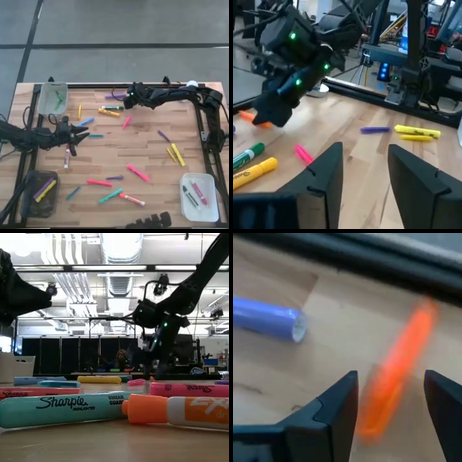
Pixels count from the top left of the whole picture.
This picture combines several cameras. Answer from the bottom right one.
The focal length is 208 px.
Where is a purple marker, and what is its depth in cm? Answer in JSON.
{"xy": [237, 312], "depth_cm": 11.4}
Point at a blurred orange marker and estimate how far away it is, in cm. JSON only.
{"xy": [396, 370], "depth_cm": 12.1}
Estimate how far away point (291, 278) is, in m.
0.143
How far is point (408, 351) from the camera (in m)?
0.125
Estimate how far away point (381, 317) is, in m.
0.135
